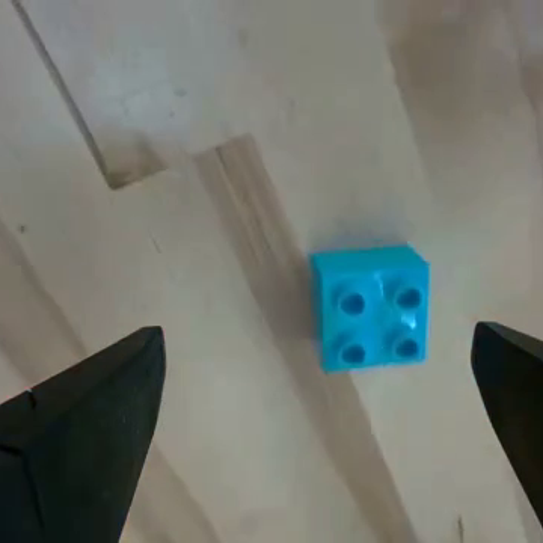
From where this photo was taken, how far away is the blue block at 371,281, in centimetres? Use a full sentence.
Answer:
The depth at the blue block at 371,281 is 14.0 cm.
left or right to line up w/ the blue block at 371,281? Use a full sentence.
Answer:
Relative to my fingers, the blue block at 371,281 is on my right.
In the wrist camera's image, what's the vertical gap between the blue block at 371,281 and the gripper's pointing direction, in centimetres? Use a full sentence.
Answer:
In the gripper's frame, the blue block at 371,281's up/down displacement from the approach line is 0.3 cm up.
